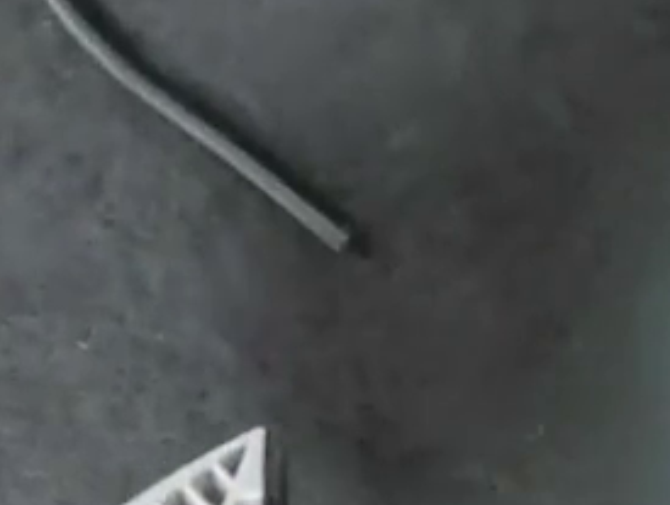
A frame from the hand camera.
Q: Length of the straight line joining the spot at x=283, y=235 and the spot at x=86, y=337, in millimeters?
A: ~27 mm
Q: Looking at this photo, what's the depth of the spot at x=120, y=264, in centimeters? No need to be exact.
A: ~13 cm
